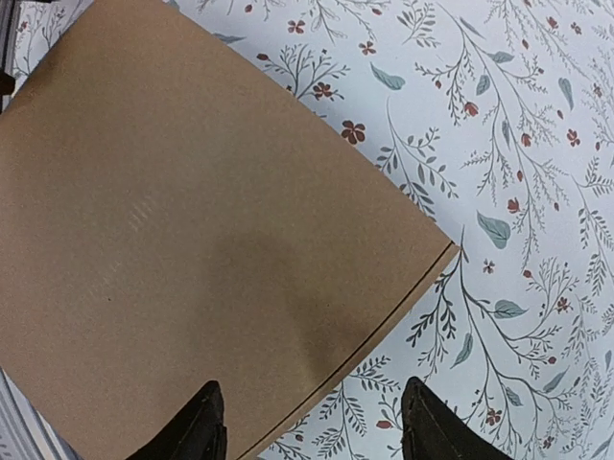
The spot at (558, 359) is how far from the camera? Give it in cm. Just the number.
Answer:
20.5
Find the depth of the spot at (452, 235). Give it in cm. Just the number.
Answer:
20.7
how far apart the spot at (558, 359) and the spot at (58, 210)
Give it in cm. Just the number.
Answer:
37.0
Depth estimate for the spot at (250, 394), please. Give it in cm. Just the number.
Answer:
13.8
